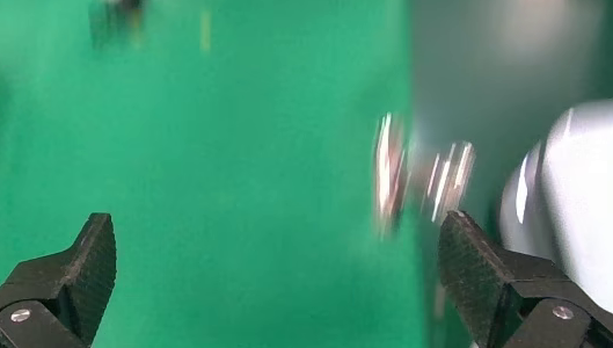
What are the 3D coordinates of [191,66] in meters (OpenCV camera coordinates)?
(-0.101, -0.093, 0.437)

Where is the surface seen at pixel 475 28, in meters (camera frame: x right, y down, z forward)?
(0.146, -0.127, 0.467)

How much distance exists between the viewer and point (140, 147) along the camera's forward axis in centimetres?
40.8

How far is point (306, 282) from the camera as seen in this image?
369 millimetres

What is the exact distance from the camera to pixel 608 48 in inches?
17.91

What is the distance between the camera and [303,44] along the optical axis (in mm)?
445

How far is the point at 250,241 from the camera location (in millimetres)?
380

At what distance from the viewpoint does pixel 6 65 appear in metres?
0.44

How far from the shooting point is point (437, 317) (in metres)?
0.36

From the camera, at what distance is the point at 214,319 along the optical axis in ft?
1.17

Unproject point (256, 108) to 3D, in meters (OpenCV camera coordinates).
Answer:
(-0.043, -0.054, 0.422)

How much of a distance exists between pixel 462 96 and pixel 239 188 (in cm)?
20.1

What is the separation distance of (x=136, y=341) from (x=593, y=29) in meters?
0.45

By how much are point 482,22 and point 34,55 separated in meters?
0.41

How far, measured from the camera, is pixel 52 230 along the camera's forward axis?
0.38 m

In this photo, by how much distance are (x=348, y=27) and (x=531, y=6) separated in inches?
6.44

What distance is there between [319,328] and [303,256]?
5.3 centimetres

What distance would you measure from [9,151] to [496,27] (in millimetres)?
437
